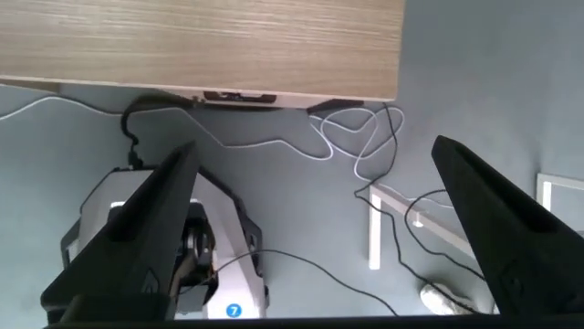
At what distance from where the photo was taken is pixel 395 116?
113.7cm

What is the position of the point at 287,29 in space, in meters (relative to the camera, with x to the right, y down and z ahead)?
(-0.003, -0.146, 0.328)

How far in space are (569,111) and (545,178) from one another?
0.976 feet

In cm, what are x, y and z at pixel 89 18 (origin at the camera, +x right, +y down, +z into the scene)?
(-20.9, -14.9, 30.7)

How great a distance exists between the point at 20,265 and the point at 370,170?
127.6cm

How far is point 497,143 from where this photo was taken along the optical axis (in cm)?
119.1

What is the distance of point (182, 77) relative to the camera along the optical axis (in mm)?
321

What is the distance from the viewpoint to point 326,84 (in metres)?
0.34

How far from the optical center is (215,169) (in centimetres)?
110.4

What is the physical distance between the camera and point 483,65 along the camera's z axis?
3.766ft

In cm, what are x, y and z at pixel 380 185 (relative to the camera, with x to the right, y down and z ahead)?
(35.5, 9.0, 116.1)

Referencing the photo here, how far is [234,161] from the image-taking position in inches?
43.75

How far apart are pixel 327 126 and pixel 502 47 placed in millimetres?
758

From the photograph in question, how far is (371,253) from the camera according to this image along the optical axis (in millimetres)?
1186

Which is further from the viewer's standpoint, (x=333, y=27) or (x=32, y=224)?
(x=32, y=224)

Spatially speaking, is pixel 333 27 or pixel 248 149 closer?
pixel 333 27

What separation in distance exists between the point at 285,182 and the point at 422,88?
63.9 cm

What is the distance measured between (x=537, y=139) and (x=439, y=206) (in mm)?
501

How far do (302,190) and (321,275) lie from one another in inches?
14.01

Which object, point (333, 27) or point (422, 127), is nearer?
point (333, 27)

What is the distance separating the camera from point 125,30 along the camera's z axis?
12.26 inches
